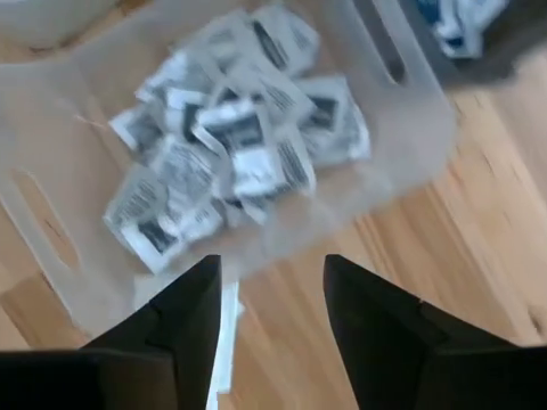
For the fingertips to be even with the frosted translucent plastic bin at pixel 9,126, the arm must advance 14 cm.
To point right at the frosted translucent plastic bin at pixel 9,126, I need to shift 16 cm left and 2 cm up.
